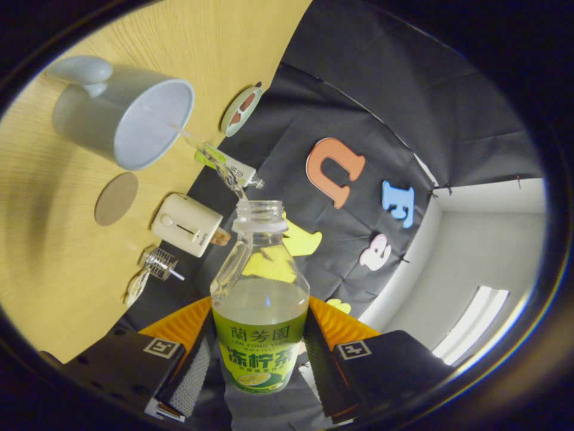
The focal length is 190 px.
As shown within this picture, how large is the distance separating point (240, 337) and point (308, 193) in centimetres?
78.8

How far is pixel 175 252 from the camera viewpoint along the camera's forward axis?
0.682 meters

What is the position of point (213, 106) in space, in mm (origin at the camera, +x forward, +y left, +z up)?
(395, 179, 326)

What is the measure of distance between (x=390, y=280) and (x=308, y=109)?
139.2 centimetres

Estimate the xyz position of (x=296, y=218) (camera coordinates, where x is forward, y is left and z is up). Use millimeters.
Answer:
(852, -44, -17)

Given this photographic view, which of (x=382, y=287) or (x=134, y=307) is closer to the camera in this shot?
(x=134, y=307)

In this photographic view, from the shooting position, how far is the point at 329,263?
97.3cm

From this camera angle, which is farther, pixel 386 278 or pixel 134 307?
pixel 386 278

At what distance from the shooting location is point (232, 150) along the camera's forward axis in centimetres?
68.2

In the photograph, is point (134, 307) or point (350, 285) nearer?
point (134, 307)

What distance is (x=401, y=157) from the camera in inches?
38.54

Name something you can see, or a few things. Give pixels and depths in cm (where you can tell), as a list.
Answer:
- table (54, 251)
- pale cup (126, 117)
- bottle (260, 299): 9.2 cm
- round coaster (116, 199): 24.1 cm

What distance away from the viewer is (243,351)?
8.6cm

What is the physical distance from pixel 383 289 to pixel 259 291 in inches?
59.27

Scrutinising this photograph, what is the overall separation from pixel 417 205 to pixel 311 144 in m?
0.947

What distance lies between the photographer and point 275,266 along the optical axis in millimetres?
101

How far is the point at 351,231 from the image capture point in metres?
0.989

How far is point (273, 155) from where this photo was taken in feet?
2.438
